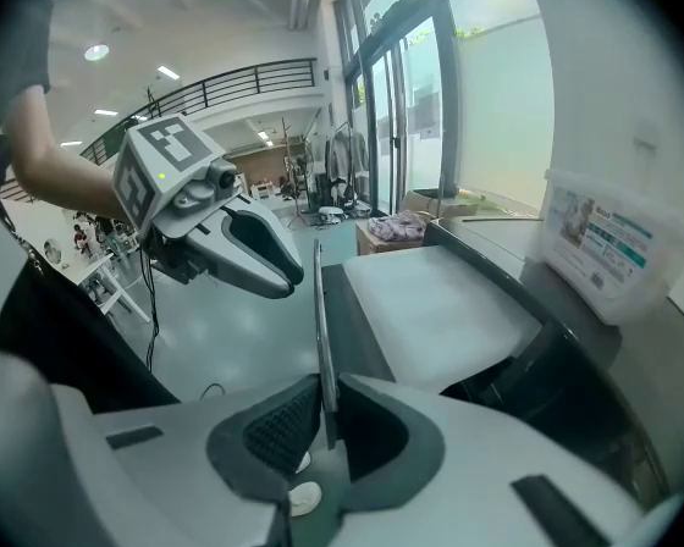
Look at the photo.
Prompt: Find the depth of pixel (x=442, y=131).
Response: Somewhere near 125 cm.

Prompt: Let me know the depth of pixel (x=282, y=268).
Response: Roughly 19 cm.

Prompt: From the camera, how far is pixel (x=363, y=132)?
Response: 256 cm from the camera.

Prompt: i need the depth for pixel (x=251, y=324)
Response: Somewhere near 135 cm.

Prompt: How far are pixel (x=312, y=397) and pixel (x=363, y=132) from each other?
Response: approx 341 cm

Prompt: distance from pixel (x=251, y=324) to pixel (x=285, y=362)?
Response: Close to 49 cm.

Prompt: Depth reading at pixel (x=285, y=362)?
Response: About 108 cm.

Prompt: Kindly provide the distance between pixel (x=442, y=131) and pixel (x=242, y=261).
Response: Around 188 cm.

